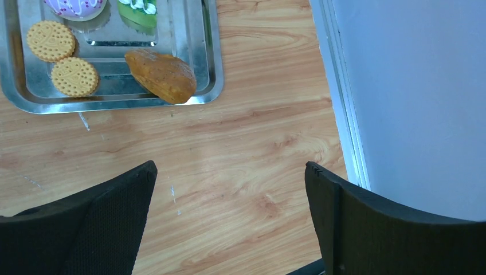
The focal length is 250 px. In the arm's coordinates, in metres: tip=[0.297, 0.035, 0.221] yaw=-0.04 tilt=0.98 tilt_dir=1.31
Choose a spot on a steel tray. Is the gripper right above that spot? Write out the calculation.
Steel tray: pixel (209, 63)
Spot straight below the gripper: (191, 161)
Gap right in the picture ≈ 0.023 m
Gap up in the picture ≈ 0.142 m
Picture right, in the arm's axes = (cos(yaw), sin(yaw)) = (cos(-0.04), sin(-0.04)) = (0.999, -0.040)
Picture up, in the arm's axes = (-sin(yaw), cos(yaw)) = (0.040, 0.999)
Move = gap right × picture right + gap up × picture up = 0.023 × (0.999, -0.040) + 0.142 × (0.040, 0.999) = (0.029, 0.141) m
Goal = tip + move = (0.297, 0.035) + (0.029, 0.141) = (0.326, 0.176) m
Distance to move = √(0.029² + 0.141²) = 0.144 m
Lined up (within 0.02 m)? 0.144 ≥ 0.02, so no
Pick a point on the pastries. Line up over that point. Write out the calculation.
Pastries: pixel (50, 42)
Spot straight below the gripper: (191, 161)
Gap right in the picture ≈ -0.169 m
Gap up in the picture ≈ 0.141 m
Picture right, in the arm's axes = (cos(yaw), sin(yaw)) = (cos(-0.04), sin(-0.04)) = (0.999, -0.040)
Picture up, in the arm's axes = (-sin(yaw), cos(yaw)) = (0.040, 0.999)
Move = gap right × picture right + gap up × picture up = -0.169 × (0.999, -0.040) + 0.141 × (0.040, 0.999) = (-0.163, 0.148) m
Goal = tip + move = (0.297, 0.035) + (-0.163, 0.148) = (0.134, 0.183) m
Distance to move = √((-0.163)² + 0.148²) = 0.220 m
Lined up already (within 0.02 m)? 0.220 ≥ 0.02, so no
